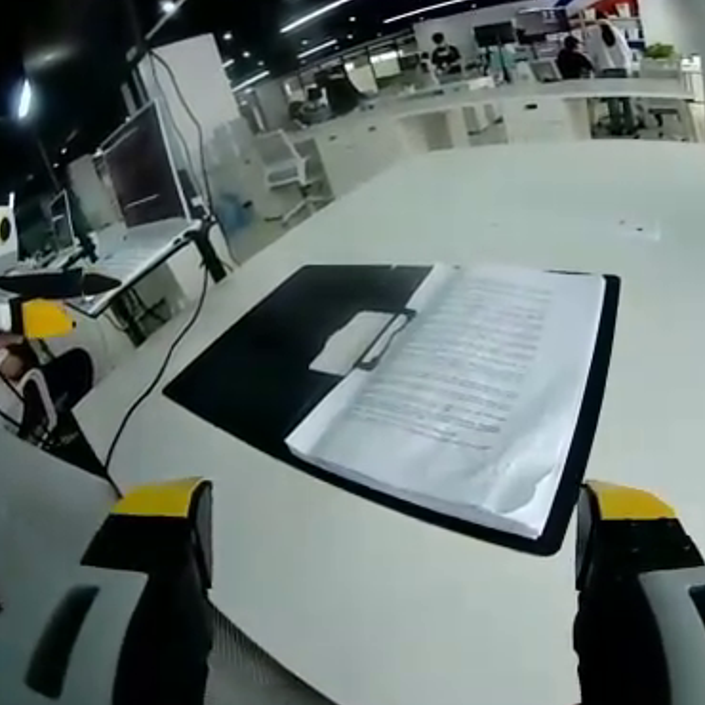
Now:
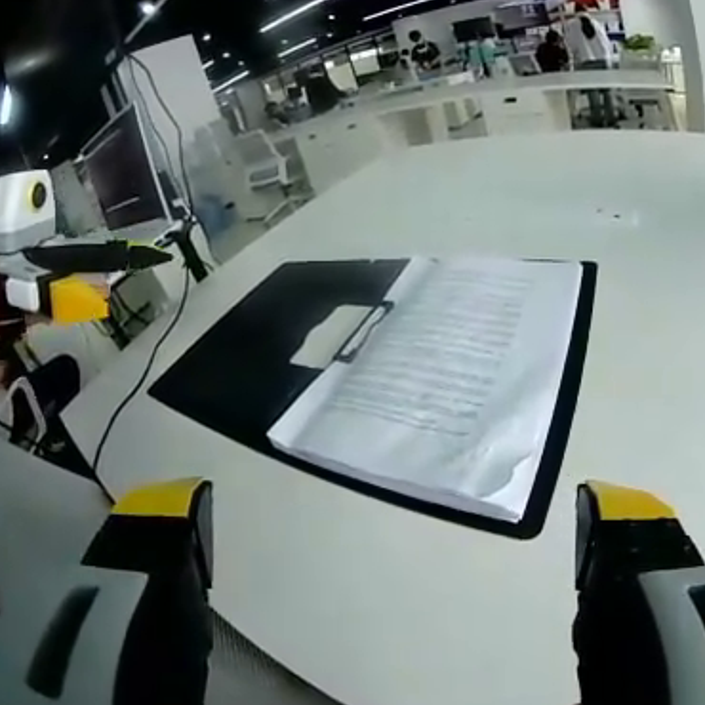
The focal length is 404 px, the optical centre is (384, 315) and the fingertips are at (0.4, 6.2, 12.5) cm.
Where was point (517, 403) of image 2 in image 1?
[540, 417]
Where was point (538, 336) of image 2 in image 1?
[561, 349]
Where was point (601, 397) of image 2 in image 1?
[621, 408]
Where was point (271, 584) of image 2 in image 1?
[285, 592]
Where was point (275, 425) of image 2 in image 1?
[293, 432]
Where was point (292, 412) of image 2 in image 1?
[311, 419]
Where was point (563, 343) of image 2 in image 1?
[585, 357]
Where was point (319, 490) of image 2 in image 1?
[337, 500]
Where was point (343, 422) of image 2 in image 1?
[364, 431]
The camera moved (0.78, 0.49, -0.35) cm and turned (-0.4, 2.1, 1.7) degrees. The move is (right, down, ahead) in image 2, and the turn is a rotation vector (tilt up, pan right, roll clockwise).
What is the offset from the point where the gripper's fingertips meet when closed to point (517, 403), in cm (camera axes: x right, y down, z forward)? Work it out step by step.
Match in image 1: (540, 417)
Lens distortion: too large to triangulate
Depth by eye ≈ 27.4 cm
Right of the camera ≈ 9.5 cm
Down from the camera ≈ 6.3 cm
Offset = (right, down, depth) − fingertips = (9.5, 6.3, 27.4) − (0.4, 6.2, 12.5) = (9.1, 0.1, 14.9) cm
Would the fingertips close on that exact spot? no
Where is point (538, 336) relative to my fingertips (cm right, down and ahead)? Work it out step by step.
Match in image 1: (561, 349)
Lens distortion: small
With the camera's turn undone = (561, 349) rotated by (0.4, -2.1, -1.7) degrees = (544, 341)
Parallax in x = 544 − 538 = 6 px, too small to triangulate
Depth by eye ≈ 33.3 cm
Right of the camera ≈ 13.4 cm
Down from the camera ≈ 1.8 cm
Offset = (right, down, depth) − fingertips = (13.4, 1.8, 33.3) − (0.4, 6.2, 12.5) = (13.0, -4.4, 20.8) cm
Would the fingertips close on that exact spot? no
